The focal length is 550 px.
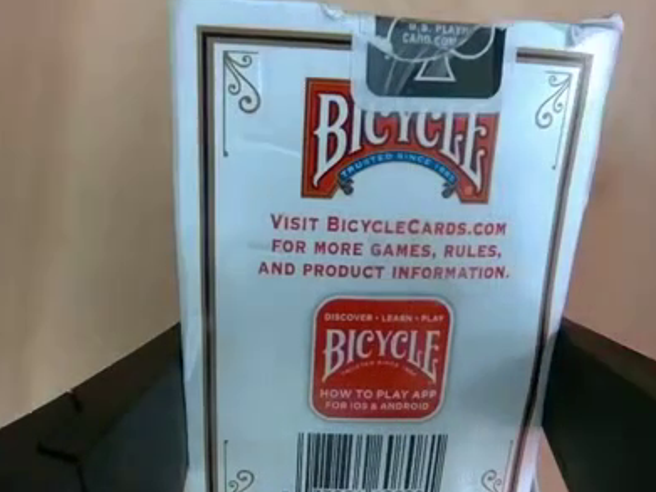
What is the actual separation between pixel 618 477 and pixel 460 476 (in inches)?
1.08

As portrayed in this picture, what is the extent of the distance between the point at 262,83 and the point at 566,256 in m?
0.053

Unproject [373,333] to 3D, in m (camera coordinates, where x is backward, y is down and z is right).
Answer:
(-0.087, 0.014, 0.007)

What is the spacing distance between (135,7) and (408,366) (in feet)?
0.342

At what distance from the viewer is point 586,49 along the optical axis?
0.076m

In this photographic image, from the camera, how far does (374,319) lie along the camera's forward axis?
86mm

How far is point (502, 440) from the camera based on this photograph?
0.094m

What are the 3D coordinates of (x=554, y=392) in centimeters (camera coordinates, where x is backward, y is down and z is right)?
(-9.3, 2.5, 3.9)

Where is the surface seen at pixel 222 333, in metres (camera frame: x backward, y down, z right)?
(-0.085, 0.014, -0.016)

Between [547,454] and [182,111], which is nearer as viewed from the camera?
[182,111]

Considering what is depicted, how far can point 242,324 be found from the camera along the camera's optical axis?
0.085 metres

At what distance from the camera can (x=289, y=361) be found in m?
0.087

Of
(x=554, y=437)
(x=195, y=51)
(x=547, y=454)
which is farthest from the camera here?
(x=547, y=454)

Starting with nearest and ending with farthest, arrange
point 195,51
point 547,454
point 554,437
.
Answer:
1. point 195,51
2. point 554,437
3. point 547,454

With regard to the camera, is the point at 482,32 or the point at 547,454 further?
the point at 547,454

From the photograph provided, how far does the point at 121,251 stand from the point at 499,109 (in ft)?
0.311

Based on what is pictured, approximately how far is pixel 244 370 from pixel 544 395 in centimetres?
5.2

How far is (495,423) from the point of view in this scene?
3.67 inches

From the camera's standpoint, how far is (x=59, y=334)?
13.3cm

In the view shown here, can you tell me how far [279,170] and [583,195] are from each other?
0.151 feet

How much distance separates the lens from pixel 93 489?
0.204 ft

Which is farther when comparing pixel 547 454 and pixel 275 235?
pixel 547 454

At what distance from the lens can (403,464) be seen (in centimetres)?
9.5
